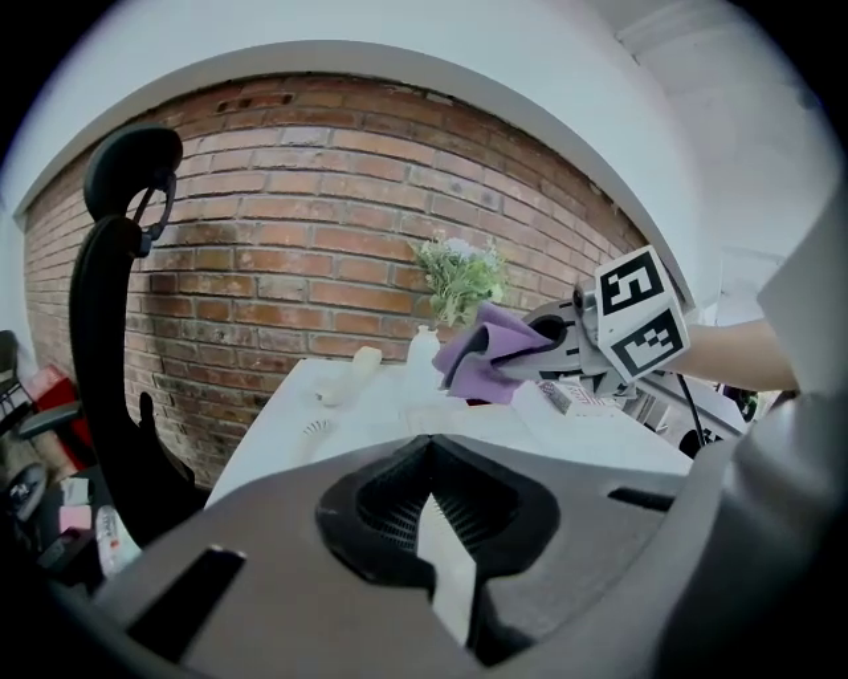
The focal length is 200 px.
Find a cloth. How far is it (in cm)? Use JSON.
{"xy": [498, 336], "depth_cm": 19.4}
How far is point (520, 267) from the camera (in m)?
0.511
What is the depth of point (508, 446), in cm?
19.9
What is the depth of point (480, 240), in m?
0.461
